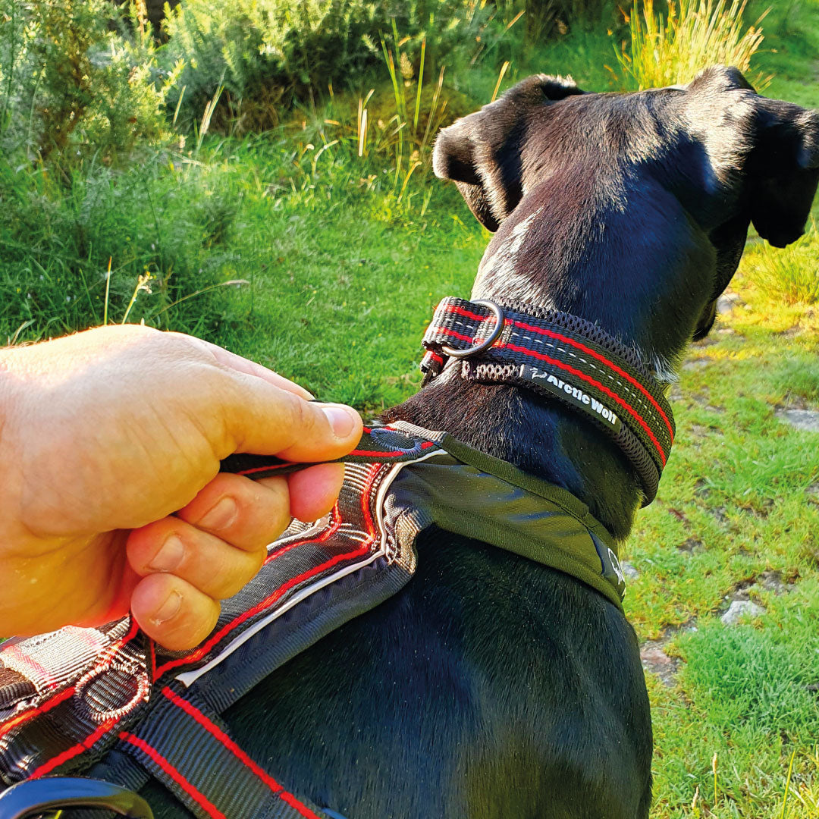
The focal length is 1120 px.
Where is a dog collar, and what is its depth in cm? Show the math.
Pixel: (559, 370)
Opposite edges: (436, 309), (674, 429)
Apparent span = √((674 - 436)² + (429 - 309)²) = 267 px
Real span ≈ 14.6 cm
Distance = focal length × real span / apparent span = 1120 × 14.6 / 267 = 61.2 cm
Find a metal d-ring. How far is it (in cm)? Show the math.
Pixel: (487, 340)
Opposite edges: (458, 357), (501, 309)
Apparent span = √((501 - 458)² + (357 - 309)²) = 64 px
Real span ≈ 3.5 cm
Distance = focal length × real span / apparent span = 1120 × 3.5 / 64 = 61.2 cm
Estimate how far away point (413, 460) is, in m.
0.55
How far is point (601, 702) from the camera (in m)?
0.56
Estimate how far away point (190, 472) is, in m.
0.49
